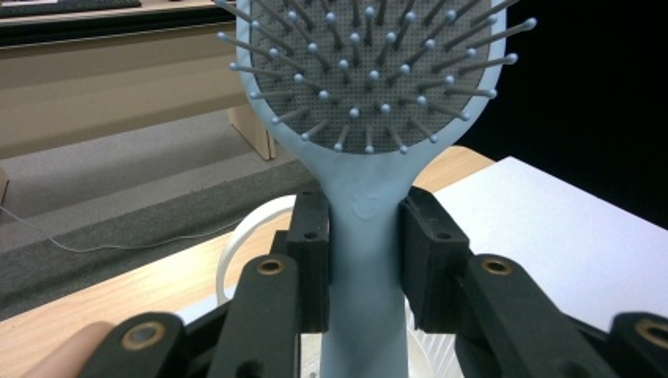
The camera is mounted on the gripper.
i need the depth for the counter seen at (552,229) Maybe 40.4 centimeters.
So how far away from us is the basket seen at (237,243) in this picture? It's roughly 17.9 centimeters from the lens.
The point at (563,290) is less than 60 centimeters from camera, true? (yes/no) Yes
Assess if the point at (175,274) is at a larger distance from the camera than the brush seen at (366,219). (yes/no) Yes
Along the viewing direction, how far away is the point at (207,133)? Depth: 209.7 centimeters.
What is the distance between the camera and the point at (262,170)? I'd say 177.2 centimeters.
